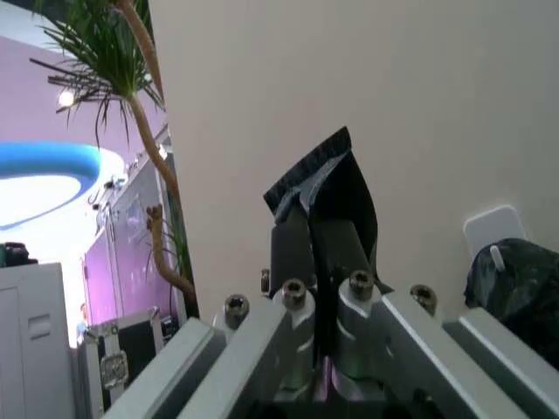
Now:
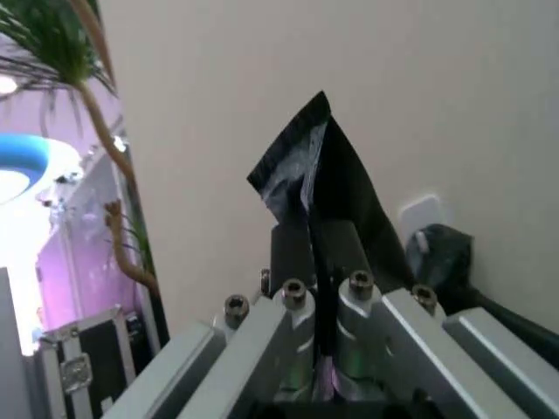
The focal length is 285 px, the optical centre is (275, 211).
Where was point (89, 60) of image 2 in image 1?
[139, 73]
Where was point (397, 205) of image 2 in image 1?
[463, 216]
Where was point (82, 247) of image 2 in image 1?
[124, 249]
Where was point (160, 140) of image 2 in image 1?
[203, 145]
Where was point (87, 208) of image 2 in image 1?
[131, 212]
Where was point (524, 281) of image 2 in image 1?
out of view
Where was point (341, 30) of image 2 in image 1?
[399, 27]
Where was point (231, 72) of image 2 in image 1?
[278, 76]
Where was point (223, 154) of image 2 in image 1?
[266, 159]
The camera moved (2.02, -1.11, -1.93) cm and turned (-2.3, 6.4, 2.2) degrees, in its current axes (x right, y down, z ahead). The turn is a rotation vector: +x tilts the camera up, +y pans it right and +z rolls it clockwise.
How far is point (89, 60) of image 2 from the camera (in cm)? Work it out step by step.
Same point in image 1: (139, 73)
Lens distortion: small, but non-square pixels can throw off triangulation
Depth by eye: about 133.8 cm
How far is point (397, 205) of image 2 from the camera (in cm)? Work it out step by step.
Same point in image 1: (463, 216)
Lens distortion: small
Corrected for the turn = (463, 216) rotated by (2.3, -6.4, -2.2) degrees = (420, 198)
Shift in x = 420 - 397 = 23 px
Pixels from centre = 420 - 275 = 145 px
Depth = (focal length * move right - pixels from centre * move ahead) / shift = (285 * 2.02 - 145 * (-1.93)) / 23 = (575.7 - (-279.85)) / 23 = 855.55 / 23 = 37.2 cm
